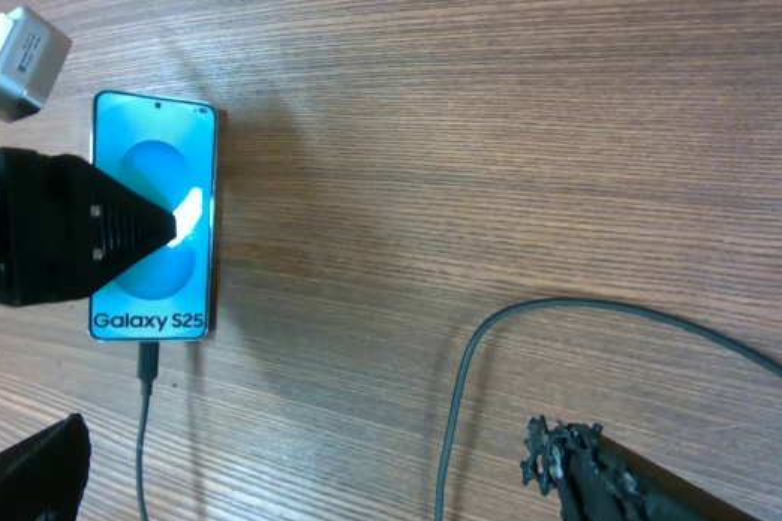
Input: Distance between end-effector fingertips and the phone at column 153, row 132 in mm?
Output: The Euclidean distance from the gripper fingertips to the phone at column 153, row 132 is 229 mm.
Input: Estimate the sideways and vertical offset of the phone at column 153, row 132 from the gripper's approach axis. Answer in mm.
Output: In the end effector's frame, pointing the fingers straight at the phone at column 153, row 132 calls for a shift of 97 mm left and 28 mm up.
